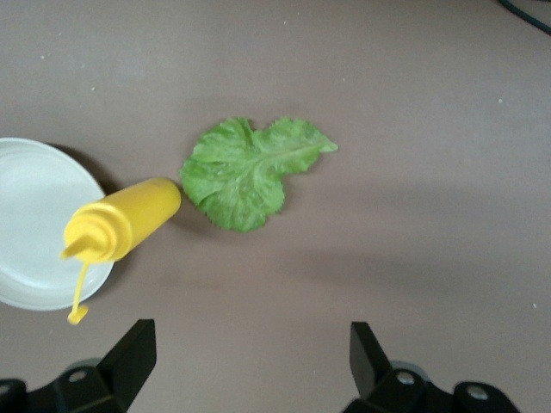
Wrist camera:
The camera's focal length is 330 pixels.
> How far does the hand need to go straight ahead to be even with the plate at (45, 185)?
8.7 inches.
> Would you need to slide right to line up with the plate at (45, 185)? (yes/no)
No
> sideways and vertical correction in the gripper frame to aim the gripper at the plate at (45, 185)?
Go 9.9 inches left and 2.4 inches up.
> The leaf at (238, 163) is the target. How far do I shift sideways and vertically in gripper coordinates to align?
It's 1.2 inches left and 3.3 inches up.
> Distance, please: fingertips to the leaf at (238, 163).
Close to 8.7 inches.
